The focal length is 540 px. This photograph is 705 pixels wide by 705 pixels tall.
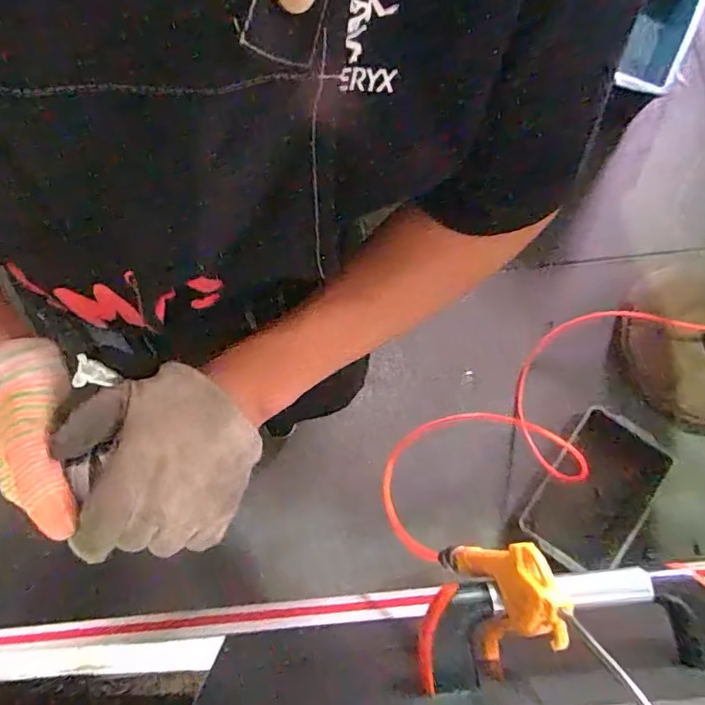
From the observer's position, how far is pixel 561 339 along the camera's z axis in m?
1.467

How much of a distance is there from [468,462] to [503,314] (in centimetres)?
40.1

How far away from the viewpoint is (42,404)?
0.927ft

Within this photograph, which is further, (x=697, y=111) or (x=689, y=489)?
(x=697, y=111)

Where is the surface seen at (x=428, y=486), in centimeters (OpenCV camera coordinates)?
(17.6, 33.5, 139.1)

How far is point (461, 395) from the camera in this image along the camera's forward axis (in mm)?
1397

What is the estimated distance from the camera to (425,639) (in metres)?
0.400

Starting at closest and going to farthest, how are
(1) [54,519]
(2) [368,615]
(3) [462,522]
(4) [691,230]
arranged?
(1) [54,519]
(2) [368,615]
(3) [462,522]
(4) [691,230]

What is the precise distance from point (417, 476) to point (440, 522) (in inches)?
4.71

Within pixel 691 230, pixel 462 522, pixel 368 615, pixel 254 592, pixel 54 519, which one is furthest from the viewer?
pixel 691 230

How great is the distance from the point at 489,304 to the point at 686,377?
470 millimetres

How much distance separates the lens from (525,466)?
132.2cm

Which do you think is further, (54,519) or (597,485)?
(597,485)

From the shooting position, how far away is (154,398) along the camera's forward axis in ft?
0.992

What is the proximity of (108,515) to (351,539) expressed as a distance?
1.114 meters

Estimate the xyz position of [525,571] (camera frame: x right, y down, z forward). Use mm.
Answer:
(109, 143, 370)

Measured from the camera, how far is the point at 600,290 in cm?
150.9

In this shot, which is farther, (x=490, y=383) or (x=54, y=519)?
(x=490, y=383)

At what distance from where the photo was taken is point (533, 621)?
0.362m

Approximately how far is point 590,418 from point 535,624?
1090mm

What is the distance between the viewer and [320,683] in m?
0.539

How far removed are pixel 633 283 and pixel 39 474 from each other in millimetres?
1525

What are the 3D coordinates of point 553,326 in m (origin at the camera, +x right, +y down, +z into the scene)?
(0.500, -0.066, 1.476)
